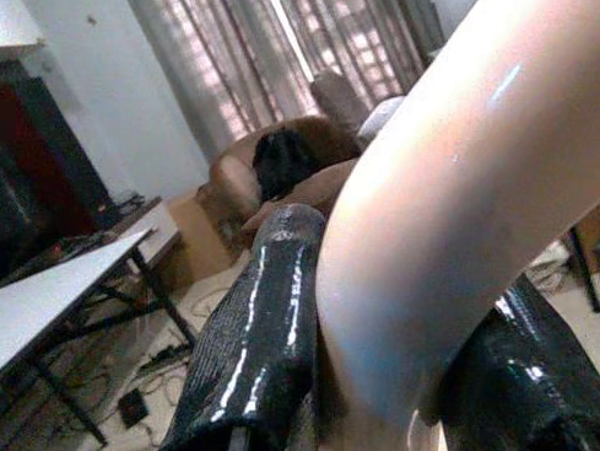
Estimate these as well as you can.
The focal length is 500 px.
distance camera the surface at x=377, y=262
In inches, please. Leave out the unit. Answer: 2.3
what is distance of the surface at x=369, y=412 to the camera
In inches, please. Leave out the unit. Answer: 2.6
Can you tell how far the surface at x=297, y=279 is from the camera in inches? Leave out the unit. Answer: 2.6
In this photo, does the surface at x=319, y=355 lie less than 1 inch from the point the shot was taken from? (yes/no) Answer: No
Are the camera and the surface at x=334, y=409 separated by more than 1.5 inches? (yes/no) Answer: Yes
